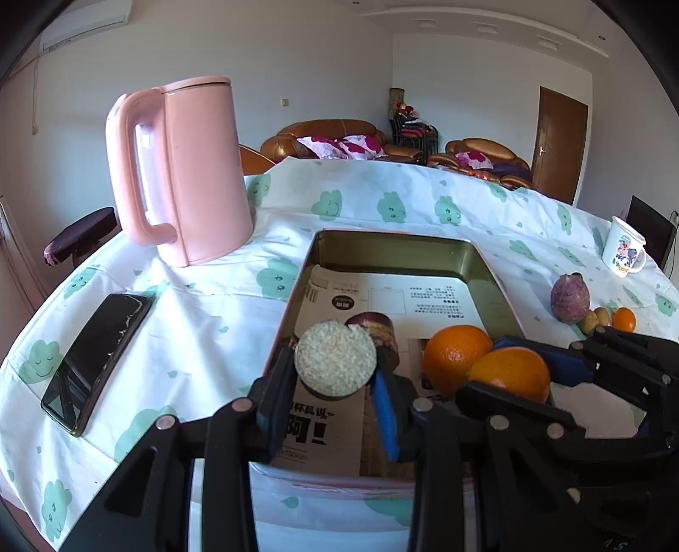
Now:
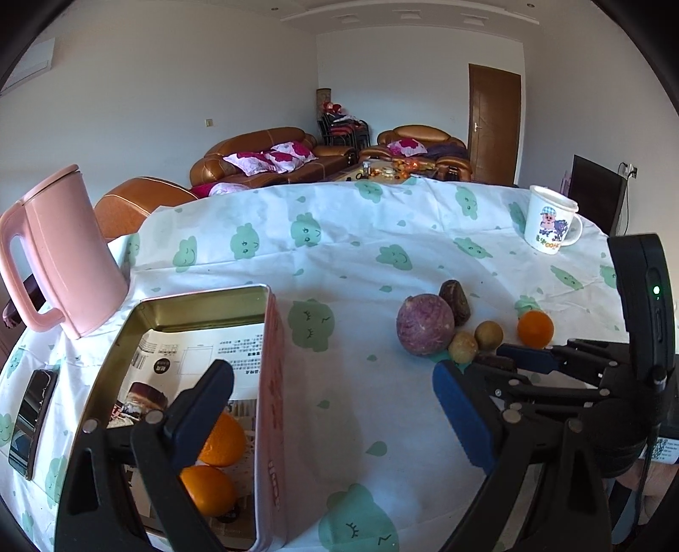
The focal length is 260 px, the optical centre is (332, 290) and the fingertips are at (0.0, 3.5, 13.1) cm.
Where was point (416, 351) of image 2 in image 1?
[569, 316]
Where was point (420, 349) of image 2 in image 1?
[573, 314]
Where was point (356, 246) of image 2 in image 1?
[490, 235]
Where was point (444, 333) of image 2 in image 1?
[588, 304]
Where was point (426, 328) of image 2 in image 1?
[580, 297]
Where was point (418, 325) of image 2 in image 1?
[575, 294]
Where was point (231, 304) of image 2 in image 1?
[419, 254]
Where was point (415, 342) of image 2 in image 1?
[572, 307]
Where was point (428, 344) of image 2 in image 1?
[579, 310]
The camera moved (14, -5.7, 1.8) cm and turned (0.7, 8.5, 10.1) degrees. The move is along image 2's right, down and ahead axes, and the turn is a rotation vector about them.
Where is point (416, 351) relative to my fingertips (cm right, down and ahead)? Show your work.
Same point in image 1: (569, 316)
Lens distortion: too large to triangulate
Depth by eye ~ 18.7 cm
Right of the camera ~ 6.4 cm
Down from the camera ~ 4.6 cm
From the fingertips = (right, down, depth) - fingertips = (6.4, 4.6, 18.7) - (0.0, 3.5, 13.1) = (6.4, 1.1, 5.6) cm
Between the fingers? no
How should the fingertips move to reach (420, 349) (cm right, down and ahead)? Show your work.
Same point in image 1: (573, 314)
Lens distortion: too large to triangulate
Depth by eye ~ 18.3 cm
Right of the camera ~ 6.6 cm
Down from the camera ~ 4.4 cm
From the fingertips = (right, down, depth) - fingertips = (6.6, 4.4, 18.3) - (0.0, 3.5, 13.1) = (6.6, 0.9, 5.2) cm
Between the fingers? no
